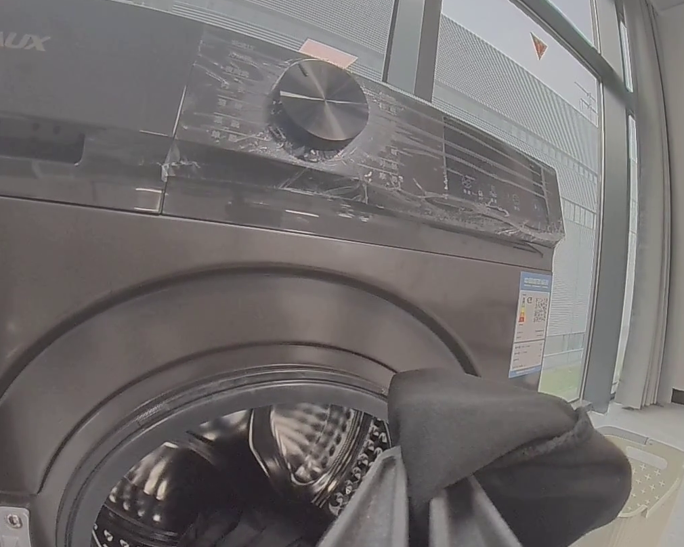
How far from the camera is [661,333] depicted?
1495 mm

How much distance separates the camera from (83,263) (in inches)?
6.48

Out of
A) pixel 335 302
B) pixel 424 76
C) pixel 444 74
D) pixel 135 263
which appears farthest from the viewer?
pixel 444 74

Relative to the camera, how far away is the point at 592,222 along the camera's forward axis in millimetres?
1560

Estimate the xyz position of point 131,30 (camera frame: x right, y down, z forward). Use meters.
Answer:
(-0.124, -0.132, 0.161)

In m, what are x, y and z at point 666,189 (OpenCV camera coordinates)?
(1.875, -0.498, 1.476)

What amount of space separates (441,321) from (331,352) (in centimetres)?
9.4

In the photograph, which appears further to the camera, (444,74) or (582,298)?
(582,298)

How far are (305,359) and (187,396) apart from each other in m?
0.077

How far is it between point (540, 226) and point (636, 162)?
6.954ft

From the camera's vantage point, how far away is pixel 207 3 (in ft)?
2.413

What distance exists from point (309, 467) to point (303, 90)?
1.810 feet

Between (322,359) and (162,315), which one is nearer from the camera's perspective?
(162,315)

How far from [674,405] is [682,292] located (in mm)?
732

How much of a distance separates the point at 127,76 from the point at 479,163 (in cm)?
25.9

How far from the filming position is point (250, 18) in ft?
2.581

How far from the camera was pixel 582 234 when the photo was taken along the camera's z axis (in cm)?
151.4

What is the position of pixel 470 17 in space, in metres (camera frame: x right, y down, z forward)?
(0.447, -0.972, 1.075)

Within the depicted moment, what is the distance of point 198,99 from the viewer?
17.7 cm

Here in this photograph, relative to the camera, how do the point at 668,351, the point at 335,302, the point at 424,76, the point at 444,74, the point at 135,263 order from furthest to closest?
the point at 668,351
the point at 444,74
the point at 424,76
the point at 335,302
the point at 135,263

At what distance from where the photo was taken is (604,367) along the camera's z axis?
5.020 ft

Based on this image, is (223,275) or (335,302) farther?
(335,302)

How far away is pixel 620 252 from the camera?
1.514 m
